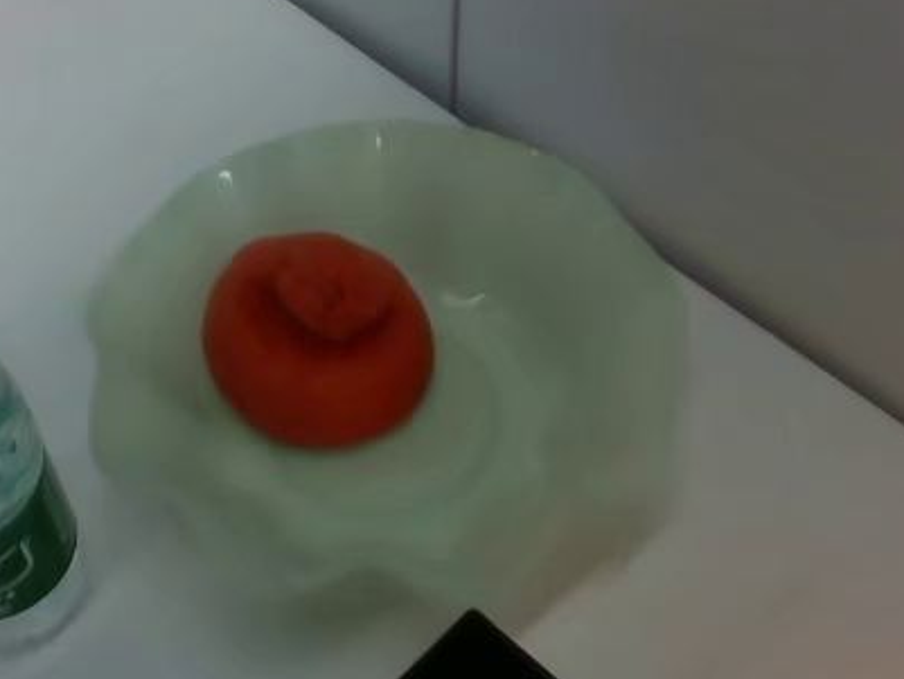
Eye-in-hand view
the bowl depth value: 531 millimetres
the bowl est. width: 219 millimetres
